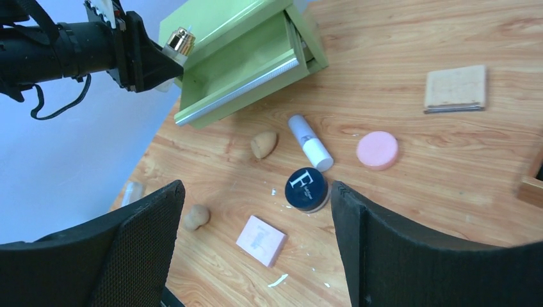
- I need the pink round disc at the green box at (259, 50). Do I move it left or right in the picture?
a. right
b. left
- b. left
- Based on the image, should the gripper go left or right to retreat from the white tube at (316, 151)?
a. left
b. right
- a. left
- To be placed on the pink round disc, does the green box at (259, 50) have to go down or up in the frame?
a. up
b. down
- b. down
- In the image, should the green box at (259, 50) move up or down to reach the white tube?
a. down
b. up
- a. down
